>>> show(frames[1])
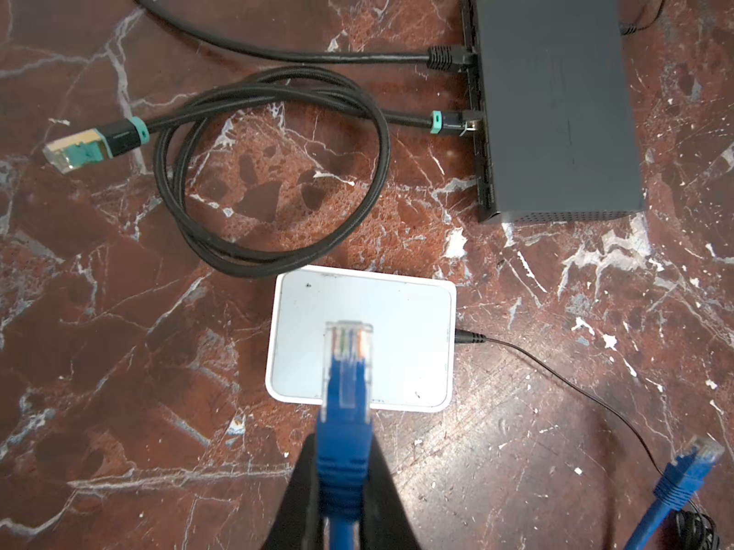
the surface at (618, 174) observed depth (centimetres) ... 20.9
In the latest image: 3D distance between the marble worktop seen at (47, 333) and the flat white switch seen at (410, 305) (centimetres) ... 20.7
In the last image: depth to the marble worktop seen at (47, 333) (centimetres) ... 16.2
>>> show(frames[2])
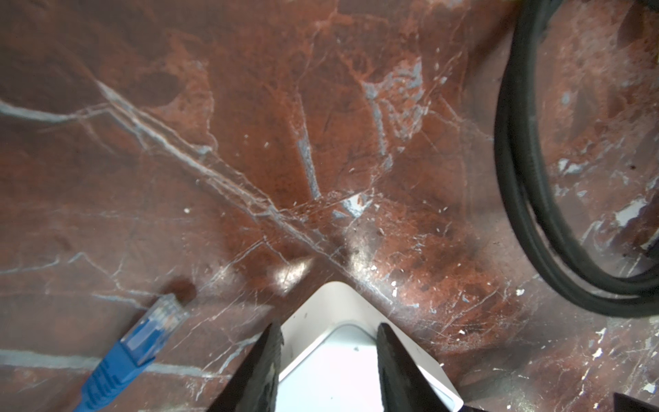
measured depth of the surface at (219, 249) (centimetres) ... 9.3
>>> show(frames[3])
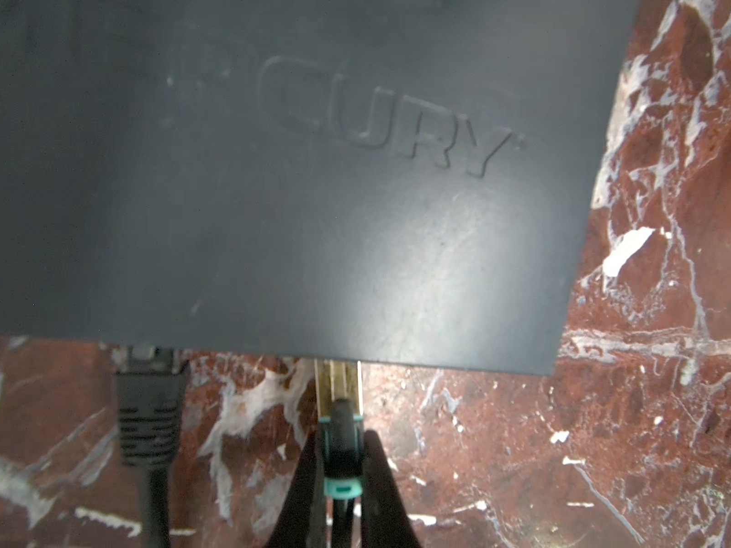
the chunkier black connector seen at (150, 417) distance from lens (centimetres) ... 6.5
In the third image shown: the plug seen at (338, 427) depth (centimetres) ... 8.2
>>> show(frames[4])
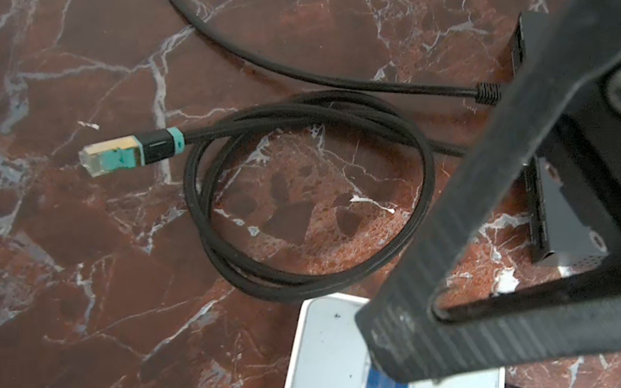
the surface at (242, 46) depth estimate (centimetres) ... 28.2
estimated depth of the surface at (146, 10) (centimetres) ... 29.3
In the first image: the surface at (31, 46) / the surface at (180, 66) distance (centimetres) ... 8.8
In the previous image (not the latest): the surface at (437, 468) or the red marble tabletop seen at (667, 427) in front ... surface at (437, 468)
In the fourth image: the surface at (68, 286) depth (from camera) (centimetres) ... 22.1
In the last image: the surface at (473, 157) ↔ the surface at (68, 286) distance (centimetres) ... 22.0
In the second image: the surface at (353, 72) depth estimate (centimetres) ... 8.2
